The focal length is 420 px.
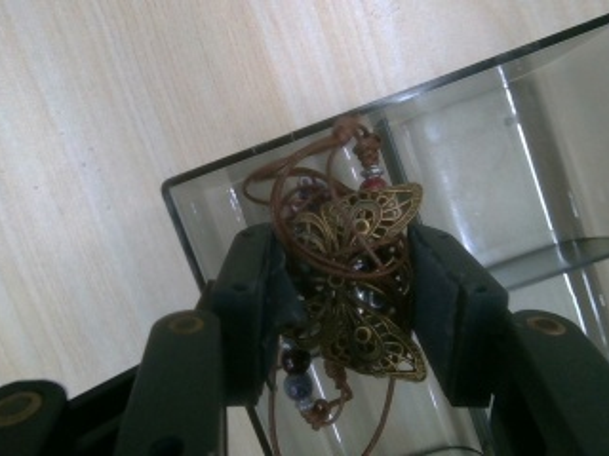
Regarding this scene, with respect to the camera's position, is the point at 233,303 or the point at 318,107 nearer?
the point at 233,303

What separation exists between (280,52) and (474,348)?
11.6 centimetres

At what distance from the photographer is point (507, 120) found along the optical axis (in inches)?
5.68

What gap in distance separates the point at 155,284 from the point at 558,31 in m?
0.168

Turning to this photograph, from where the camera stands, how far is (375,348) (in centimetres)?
8.6

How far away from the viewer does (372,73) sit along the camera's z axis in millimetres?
143

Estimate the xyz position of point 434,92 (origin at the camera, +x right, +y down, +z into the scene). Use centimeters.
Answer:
(4.5, -4.7, 14.3)

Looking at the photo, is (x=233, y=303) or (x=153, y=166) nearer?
(x=233, y=303)

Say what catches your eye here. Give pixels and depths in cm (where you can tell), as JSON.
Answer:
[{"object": "box", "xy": [394, 97], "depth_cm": 13.8}, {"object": "brass filigree butterfly pendant", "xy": [366, 217]}]

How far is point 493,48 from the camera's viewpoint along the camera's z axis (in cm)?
14.2

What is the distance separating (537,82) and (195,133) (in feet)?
0.396

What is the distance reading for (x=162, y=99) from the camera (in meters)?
0.146

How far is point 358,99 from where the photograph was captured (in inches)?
5.71

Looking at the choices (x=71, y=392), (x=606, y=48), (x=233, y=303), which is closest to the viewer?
(x=233, y=303)

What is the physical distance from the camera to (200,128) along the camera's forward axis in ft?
0.482

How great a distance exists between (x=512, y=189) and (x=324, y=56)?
0.081 meters

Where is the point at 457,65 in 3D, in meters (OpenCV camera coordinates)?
(0.053, -0.056, 0.143)

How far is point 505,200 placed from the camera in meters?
0.148
